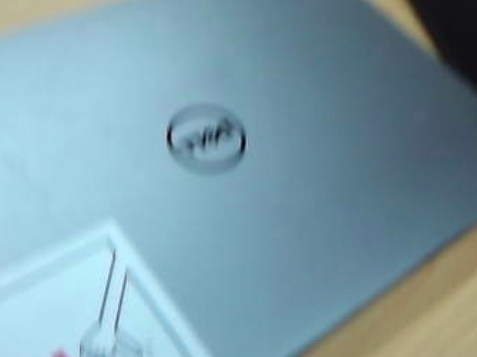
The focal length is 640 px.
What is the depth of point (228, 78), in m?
0.354
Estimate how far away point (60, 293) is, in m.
0.261
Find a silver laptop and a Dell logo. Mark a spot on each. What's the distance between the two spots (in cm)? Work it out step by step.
Silver laptop: at (276, 147), depth ≈ 33.1 cm
Dell logo: at (207, 140), depth ≈ 32.5 cm
Difference across the image ≈ 3.5 cm
Depth difference = 33.1 − 32.5 = 0.6 cm
Total distance = √(difference across the image² + depth difference²) = √(3.5² + 0.6²) = 3.6 cm
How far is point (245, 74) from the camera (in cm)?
35.9
